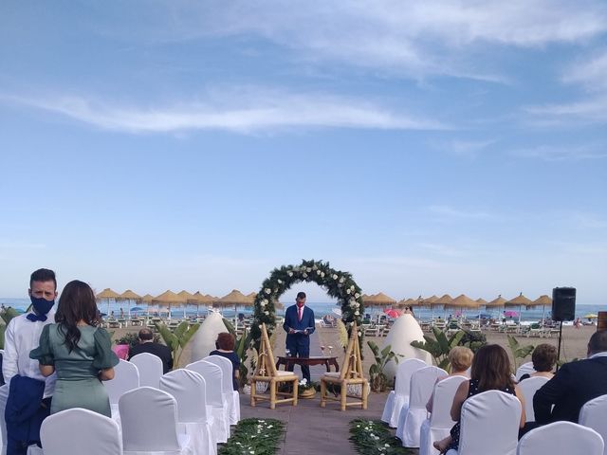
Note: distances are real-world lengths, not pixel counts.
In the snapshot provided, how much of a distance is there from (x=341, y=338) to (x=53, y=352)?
8.89 meters

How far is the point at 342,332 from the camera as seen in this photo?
12086mm

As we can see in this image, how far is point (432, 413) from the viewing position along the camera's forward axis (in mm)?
6250

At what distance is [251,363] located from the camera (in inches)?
461

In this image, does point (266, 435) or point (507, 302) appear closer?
point (266, 435)

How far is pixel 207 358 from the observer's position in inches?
305

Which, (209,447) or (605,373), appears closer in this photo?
(605,373)

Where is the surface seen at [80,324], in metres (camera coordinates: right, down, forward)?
(-1.34, 0.58, 3.87)

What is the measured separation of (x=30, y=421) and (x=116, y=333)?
91.0ft

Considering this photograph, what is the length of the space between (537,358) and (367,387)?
445 centimetres

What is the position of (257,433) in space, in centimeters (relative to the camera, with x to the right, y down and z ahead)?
(-57, 255, 795)

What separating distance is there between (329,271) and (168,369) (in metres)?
3.96

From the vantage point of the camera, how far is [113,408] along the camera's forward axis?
688cm

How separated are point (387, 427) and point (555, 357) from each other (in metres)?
3.11

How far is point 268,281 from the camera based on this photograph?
1202cm

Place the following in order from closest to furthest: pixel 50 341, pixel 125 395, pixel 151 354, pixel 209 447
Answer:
1. pixel 50 341
2. pixel 125 395
3. pixel 209 447
4. pixel 151 354

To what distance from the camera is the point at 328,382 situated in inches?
407

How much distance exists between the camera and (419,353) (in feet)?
40.9

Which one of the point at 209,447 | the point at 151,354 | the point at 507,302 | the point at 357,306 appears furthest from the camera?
the point at 507,302

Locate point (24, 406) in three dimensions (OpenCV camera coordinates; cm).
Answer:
(-175, 112, 404)

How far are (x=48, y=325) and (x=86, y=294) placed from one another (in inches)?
11.6

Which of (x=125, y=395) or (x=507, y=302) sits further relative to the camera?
(x=507, y=302)

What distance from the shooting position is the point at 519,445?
12.0ft
